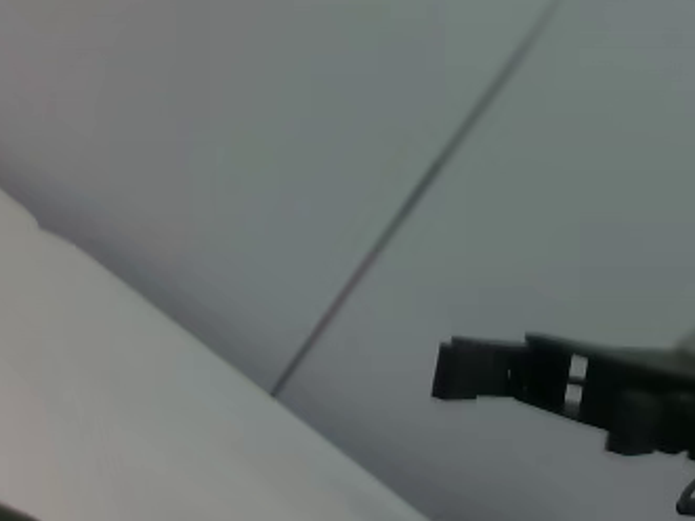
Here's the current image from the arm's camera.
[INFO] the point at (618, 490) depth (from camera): 859 millimeters
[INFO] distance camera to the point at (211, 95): 933 millimeters
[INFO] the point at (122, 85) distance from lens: 951 millimeters
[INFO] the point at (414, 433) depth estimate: 895 millimeters
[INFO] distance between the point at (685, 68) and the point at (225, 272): 354 millimeters
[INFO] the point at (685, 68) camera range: 847 millimeters
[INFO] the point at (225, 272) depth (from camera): 931 millimeters
